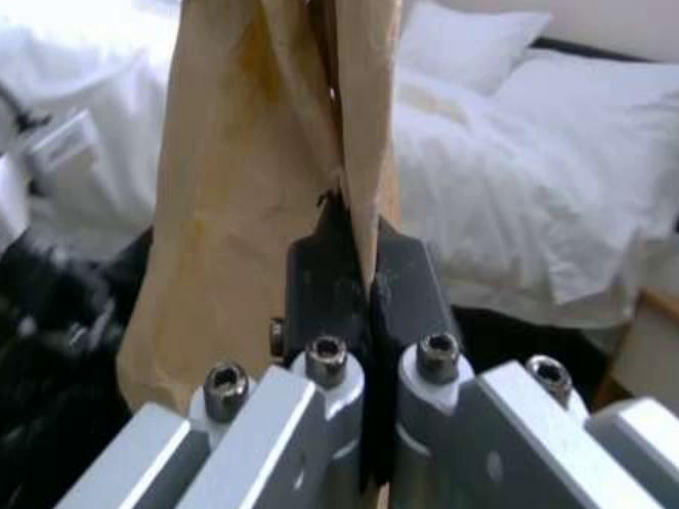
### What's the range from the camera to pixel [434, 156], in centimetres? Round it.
86

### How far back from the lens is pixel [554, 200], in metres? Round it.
0.97

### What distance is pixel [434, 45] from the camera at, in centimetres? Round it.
196

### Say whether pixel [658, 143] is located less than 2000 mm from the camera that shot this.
yes

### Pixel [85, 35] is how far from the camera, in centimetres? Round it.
58

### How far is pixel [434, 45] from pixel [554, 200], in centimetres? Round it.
113

